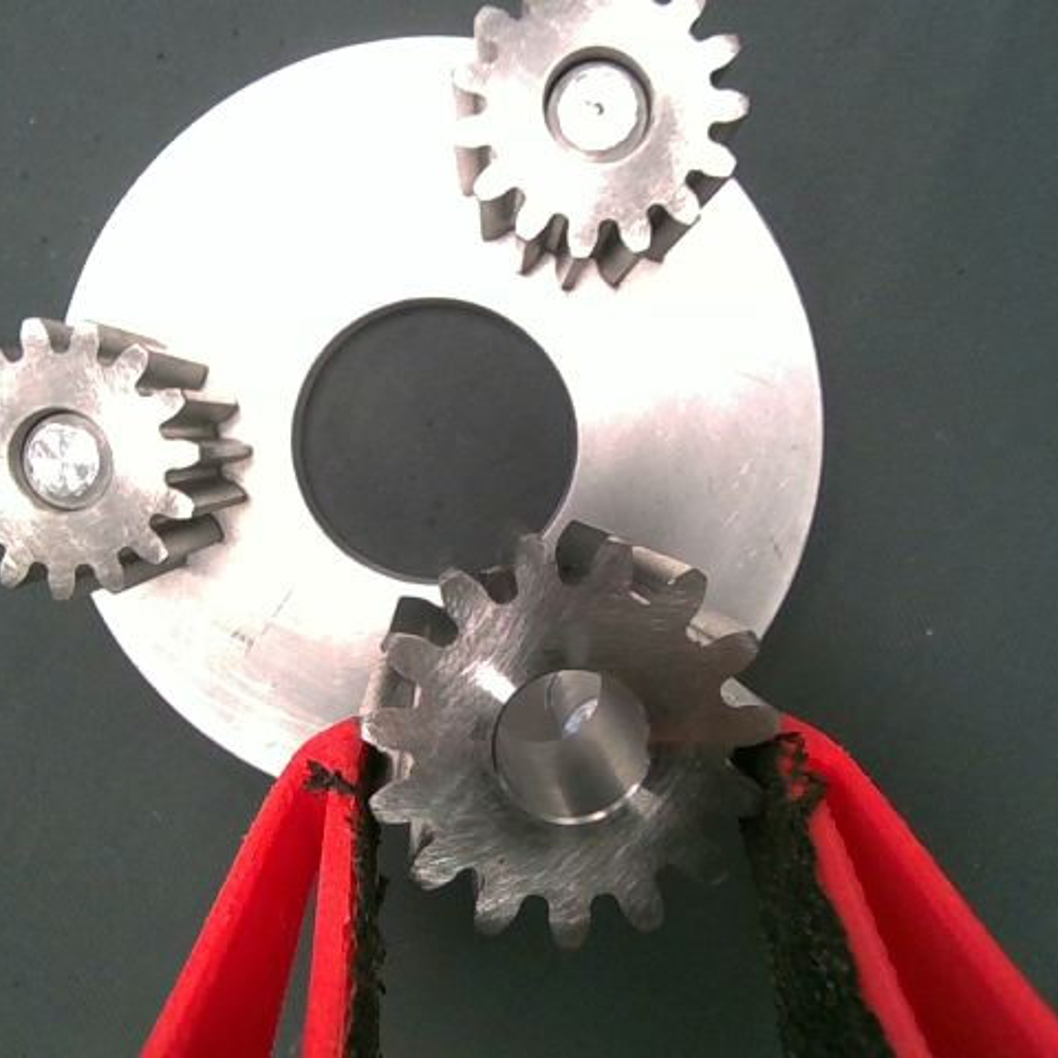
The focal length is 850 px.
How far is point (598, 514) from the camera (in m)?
0.152
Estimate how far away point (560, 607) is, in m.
0.081
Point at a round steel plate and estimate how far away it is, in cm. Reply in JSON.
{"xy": [305, 210], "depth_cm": 14.4}
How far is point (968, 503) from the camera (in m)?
0.158
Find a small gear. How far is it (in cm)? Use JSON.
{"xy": [594, 109], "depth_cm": 12.1}
